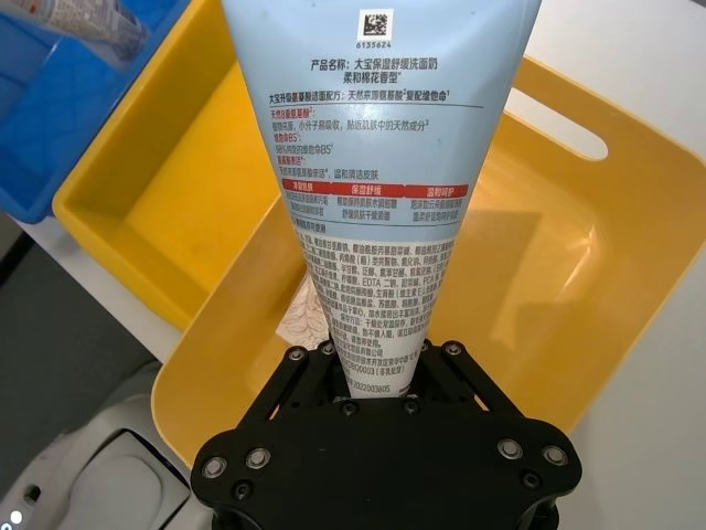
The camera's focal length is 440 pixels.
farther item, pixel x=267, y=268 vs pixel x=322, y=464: Pixel x=267, y=268
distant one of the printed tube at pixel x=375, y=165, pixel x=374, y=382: Pixel x=374, y=382
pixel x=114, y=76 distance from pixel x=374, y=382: 431 mm
